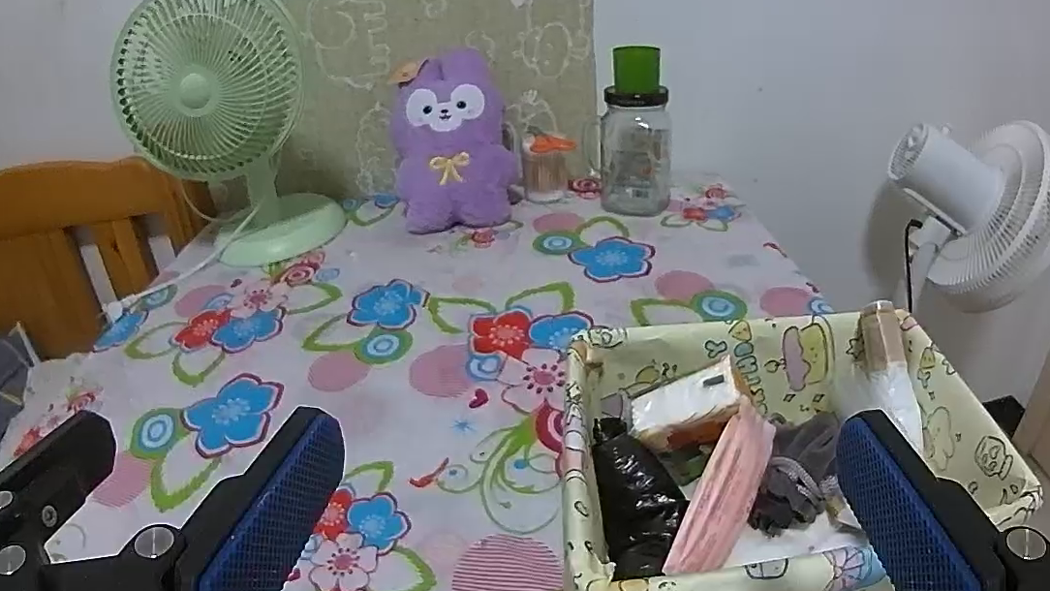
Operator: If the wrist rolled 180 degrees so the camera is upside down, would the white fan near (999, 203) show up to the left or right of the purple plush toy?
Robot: Left
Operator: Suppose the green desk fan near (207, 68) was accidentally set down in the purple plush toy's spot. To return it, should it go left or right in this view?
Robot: Left
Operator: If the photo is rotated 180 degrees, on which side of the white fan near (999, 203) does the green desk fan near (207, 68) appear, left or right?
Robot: Right
